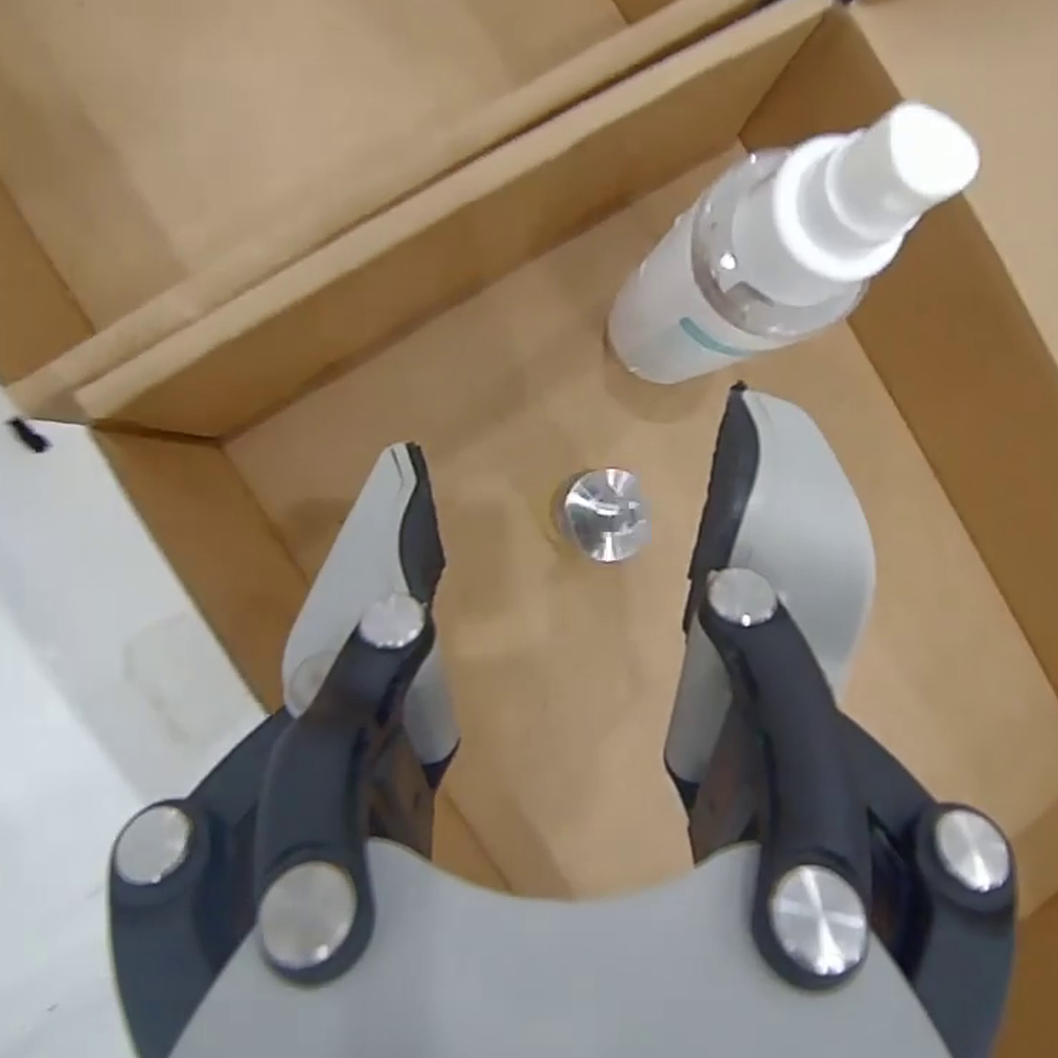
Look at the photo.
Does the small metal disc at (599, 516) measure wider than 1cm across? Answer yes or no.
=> Yes
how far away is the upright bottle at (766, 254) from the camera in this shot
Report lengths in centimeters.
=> 12.3cm
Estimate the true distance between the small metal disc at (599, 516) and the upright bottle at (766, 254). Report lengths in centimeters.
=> 8.5cm
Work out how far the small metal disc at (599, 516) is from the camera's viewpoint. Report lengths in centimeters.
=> 18.3cm
